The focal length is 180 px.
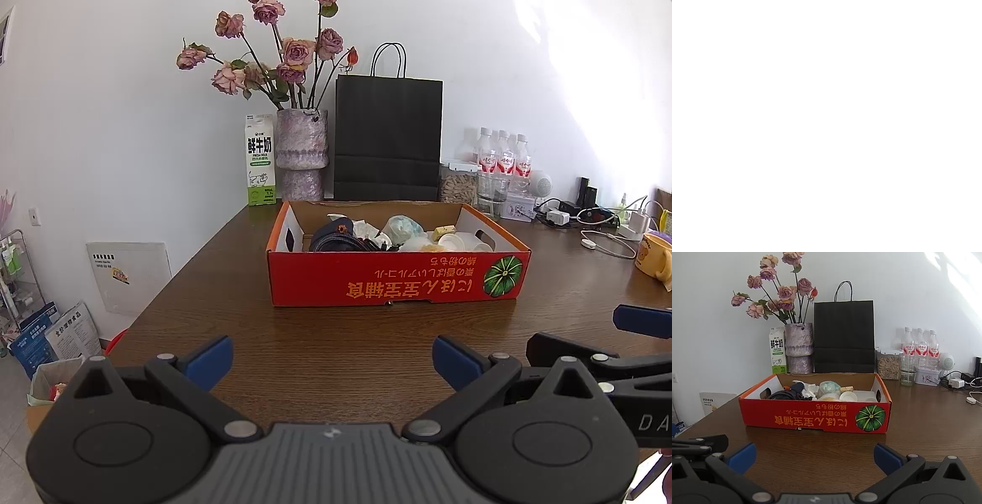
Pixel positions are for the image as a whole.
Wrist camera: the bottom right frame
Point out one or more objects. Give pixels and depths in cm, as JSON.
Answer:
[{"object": "red cardboard box", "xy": [815, 417], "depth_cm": 35.5}]

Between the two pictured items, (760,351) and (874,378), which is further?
(760,351)

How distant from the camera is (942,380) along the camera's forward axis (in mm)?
702

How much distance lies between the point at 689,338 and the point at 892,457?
148.3 cm

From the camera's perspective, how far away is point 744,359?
1.00m

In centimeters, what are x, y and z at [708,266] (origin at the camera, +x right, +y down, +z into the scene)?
(-77.7, -80.7, 86.9)

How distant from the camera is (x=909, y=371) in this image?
2.214ft

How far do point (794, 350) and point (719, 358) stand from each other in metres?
0.61

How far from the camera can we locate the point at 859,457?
0.929 feet

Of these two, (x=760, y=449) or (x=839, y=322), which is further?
(x=839, y=322)

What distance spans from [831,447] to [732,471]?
10.82 inches

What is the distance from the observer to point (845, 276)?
2.485ft

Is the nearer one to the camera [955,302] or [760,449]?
[760,449]

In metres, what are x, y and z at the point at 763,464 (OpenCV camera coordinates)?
(-0.108, 0.145, 0.268)

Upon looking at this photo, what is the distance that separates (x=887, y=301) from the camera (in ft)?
2.46

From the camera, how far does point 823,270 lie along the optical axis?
77.0 cm

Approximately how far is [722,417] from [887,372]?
0.63 m

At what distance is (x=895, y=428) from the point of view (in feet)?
1.21
